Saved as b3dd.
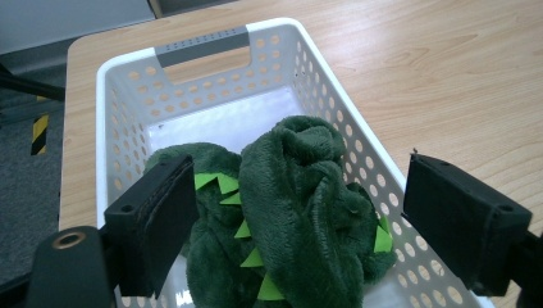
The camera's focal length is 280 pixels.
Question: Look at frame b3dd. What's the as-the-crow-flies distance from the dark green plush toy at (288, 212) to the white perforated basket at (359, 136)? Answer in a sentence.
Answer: The estimated distance from the white perforated basket at (359, 136) to the dark green plush toy at (288, 212) is 9.0cm.

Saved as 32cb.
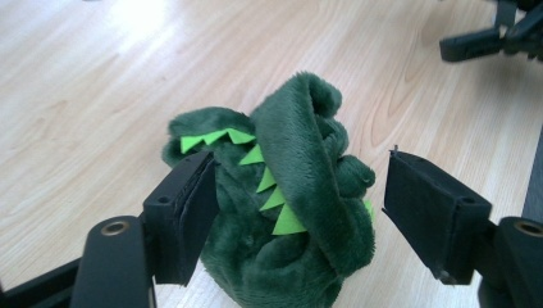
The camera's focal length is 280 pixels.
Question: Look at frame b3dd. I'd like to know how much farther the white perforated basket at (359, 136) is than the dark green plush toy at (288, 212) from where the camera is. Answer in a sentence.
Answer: The white perforated basket at (359, 136) sits deeper in the scene than the dark green plush toy at (288, 212), by 6.4cm.

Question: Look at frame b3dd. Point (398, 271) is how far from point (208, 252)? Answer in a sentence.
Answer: Measured point to point, point (208, 252) and point (398, 271) are 12.7cm apart.

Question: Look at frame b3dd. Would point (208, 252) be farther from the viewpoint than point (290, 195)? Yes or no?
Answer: Yes

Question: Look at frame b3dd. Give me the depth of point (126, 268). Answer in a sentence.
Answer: Measured from the camera, point (126, 268) is 6.5cm away.

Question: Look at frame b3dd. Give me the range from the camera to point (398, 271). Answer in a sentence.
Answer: From the lens, point (398, 271) is about 18.6cm away.

